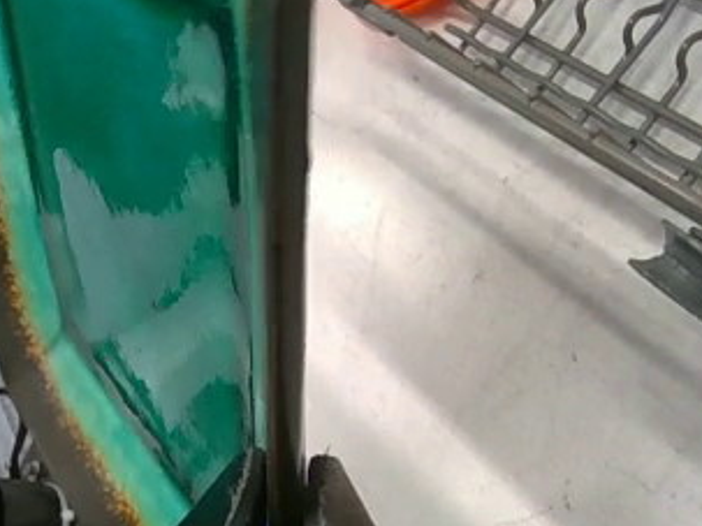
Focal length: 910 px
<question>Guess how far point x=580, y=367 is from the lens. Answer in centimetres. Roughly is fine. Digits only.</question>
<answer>36</answer>
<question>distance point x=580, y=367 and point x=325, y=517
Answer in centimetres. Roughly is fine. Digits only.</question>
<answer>27</answer>
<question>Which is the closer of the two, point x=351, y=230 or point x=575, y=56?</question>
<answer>point x=575, y=56</answer>
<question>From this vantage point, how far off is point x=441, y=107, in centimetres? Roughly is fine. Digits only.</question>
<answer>46</answer>
